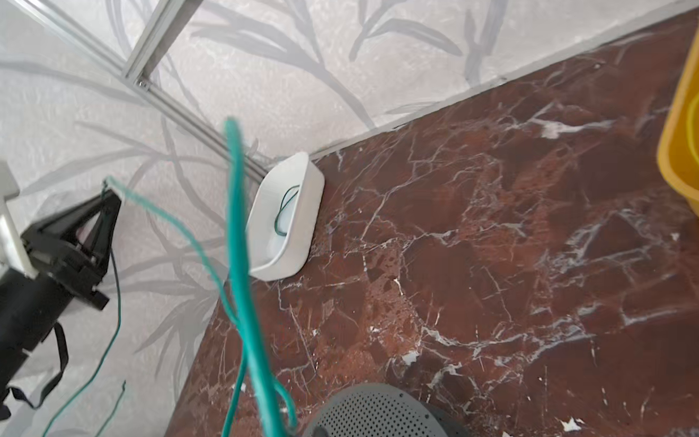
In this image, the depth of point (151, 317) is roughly 29.8 inches.
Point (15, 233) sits 9.9 inches from the camera.
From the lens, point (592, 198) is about 15.3 inches away.
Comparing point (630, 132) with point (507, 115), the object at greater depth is point (507, 115).
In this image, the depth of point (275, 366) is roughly 22.3 inches.
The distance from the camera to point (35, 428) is 22.9 inches.
